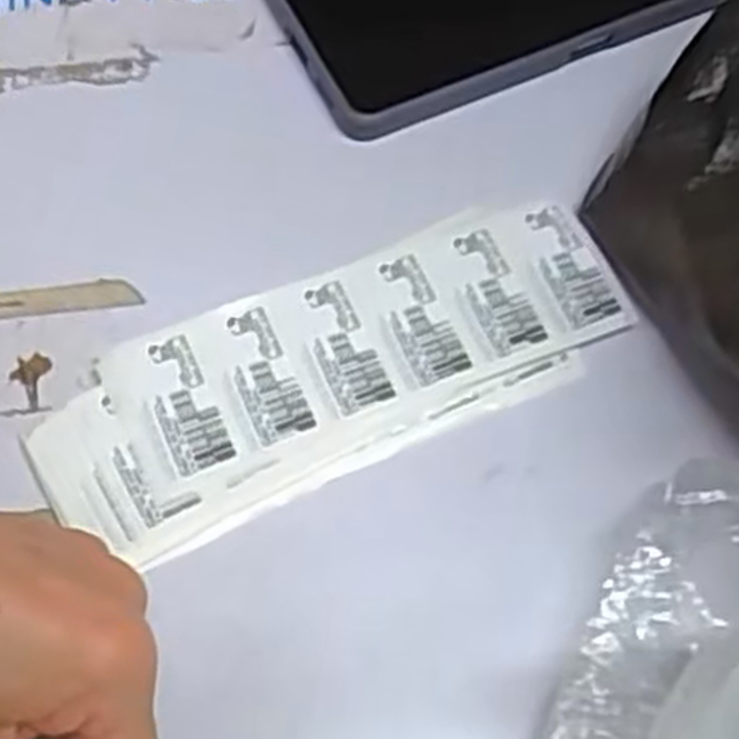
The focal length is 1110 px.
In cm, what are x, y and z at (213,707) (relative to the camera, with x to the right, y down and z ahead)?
(-4.3, 9.2, 29.4)

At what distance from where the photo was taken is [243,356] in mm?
332

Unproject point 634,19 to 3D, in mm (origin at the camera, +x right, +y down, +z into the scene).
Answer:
(88, -118, 399)

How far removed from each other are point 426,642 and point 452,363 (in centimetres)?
8.3

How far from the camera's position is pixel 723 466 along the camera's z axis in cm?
32.8

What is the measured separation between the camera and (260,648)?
0.30 m

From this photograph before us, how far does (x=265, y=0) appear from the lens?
0.40 meters

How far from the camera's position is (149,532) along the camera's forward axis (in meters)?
0.31

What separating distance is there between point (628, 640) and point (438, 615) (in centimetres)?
5.1

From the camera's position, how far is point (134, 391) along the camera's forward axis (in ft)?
1.06

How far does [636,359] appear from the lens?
0.35 meters

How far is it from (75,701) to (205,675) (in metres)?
0.07

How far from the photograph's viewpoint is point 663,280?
345 mm

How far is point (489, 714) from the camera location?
0.31m

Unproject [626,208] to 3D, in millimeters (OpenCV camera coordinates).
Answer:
(77, -48, 351)

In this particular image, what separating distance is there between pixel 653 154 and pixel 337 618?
16.8 cm

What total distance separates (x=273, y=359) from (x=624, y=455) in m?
0.11
